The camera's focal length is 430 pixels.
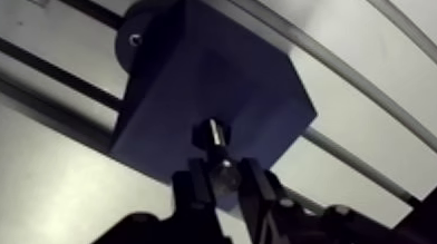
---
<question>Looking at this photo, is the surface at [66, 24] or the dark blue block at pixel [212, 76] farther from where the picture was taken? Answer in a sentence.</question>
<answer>It would be the surface at [66, 24].</answer>
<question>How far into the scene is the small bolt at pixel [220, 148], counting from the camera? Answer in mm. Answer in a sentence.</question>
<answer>Its depth is about 187 millimeters.</answer>
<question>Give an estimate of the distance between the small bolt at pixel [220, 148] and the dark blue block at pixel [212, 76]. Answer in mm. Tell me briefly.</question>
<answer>approx 32 millimeters</answer>
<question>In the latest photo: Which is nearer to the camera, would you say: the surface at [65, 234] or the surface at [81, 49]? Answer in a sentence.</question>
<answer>It looks like the surface at [81, 49] is nearer.</answer>
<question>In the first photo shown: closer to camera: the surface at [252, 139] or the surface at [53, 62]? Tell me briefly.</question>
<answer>The surface at [252, 139], I think.</answer>
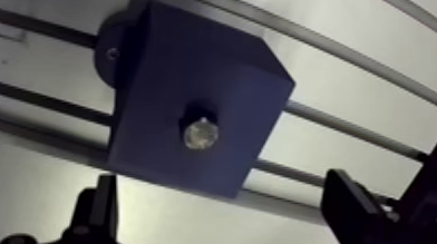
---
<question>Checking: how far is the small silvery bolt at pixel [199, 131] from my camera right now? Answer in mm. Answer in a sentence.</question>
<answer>I'd estimate 201 millimeters.</answer>
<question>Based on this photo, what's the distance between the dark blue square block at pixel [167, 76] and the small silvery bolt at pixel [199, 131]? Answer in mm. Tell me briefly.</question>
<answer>~30 millimeters</answer>
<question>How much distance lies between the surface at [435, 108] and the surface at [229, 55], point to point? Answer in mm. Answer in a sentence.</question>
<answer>That's roughly 205 millimeters.</answer>
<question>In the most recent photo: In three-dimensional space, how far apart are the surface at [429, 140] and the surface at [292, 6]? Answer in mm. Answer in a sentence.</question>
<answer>The distance is about 171 millimeters.</answer>
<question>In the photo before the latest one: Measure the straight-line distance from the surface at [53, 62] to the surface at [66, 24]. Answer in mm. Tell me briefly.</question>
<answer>Estimated: 28 millimeters.</answer>
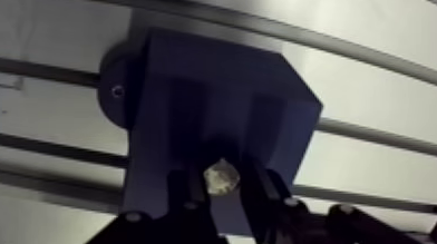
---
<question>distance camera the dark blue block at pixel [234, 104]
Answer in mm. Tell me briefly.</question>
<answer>Maybe 172 millimeters.</answer>
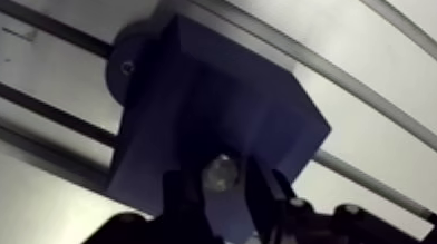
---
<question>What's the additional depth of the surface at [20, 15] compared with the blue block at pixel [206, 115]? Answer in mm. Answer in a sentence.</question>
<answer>It's 42 millimeters farther away.</answer>
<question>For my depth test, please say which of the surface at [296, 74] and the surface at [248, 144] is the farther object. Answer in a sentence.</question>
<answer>That would be the surface at [296, 74].</answer>
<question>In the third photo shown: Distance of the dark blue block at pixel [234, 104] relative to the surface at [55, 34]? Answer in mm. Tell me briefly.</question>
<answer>Somewhere around 111 millimeters.</answer>
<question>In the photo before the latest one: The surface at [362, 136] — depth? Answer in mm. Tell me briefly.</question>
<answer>Somewhere near 276 millimeters.</answer>
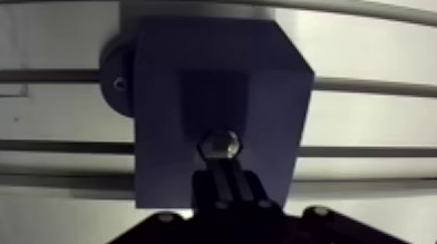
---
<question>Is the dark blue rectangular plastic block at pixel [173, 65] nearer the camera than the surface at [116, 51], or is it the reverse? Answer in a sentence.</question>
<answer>The dark blue rectangular plastic block at pixel [173, 65] is the nearer one.</answer>
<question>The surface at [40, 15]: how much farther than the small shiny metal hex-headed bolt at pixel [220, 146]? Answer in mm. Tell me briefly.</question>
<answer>About 28 millimeters further away.</answer>
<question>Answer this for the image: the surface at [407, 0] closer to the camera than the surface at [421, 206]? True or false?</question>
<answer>True</answer>
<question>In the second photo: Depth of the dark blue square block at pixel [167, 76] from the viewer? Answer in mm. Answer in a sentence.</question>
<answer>Its depth is about 194 millimeters.</answer>
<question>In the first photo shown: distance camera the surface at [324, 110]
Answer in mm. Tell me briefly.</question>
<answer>283 millimeters.</answer>
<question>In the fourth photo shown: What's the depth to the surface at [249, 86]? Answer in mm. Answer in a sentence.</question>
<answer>The surface at [249, 86] sits about 172 millimeters away.</answer>
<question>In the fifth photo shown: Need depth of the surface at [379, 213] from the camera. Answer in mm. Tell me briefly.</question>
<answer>About 308 millimeters.</answer>
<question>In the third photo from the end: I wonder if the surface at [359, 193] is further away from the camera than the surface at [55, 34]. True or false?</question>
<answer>True</answer>
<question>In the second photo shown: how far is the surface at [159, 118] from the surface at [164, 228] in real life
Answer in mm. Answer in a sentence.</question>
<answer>My estimate is 146 millimeters.</answer>
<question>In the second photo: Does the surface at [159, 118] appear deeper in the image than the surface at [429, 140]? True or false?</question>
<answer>False</answer>
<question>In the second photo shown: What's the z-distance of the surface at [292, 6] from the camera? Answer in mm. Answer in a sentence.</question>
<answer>Its depth is about 258 millimeters.</answer>
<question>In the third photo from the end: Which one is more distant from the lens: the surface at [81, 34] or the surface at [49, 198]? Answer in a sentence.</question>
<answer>My answer is the surface at [49, 198].</answer>
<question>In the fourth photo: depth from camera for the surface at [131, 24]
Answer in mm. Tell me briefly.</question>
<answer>Somewhere near 222 millimeters.</answer>
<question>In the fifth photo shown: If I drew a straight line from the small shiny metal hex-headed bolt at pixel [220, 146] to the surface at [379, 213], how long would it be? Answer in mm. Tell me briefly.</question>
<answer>Straight line: 184 millimeters.</answer>
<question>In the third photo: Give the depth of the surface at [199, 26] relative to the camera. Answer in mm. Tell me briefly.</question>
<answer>226 millimeters.</answer>
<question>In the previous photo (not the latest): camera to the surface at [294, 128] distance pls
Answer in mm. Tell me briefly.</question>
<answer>Somewhere near 181 millimeters.</answer>
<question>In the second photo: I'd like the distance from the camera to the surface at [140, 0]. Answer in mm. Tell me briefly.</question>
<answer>Roughly 243 millimeters from the viewpoint.</answer>
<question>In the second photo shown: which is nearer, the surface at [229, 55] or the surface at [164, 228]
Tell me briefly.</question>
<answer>Going with the surface at [229, 55].</answer>
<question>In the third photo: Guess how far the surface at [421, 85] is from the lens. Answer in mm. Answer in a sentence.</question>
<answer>The camera is 260 millimeters from the surface at [421, 85].</answer>
